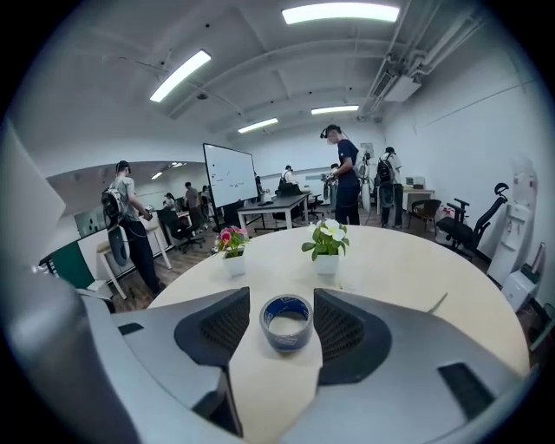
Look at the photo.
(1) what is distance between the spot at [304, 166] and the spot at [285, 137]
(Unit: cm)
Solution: 135.5 cm
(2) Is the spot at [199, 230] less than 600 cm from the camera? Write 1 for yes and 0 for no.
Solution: 1
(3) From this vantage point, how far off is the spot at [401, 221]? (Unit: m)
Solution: 2.275 m
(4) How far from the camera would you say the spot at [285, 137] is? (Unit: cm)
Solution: 441.2 cm
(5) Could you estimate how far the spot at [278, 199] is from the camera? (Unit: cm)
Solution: 231.4 cm
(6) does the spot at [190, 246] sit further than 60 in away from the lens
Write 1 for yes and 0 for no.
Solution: 1
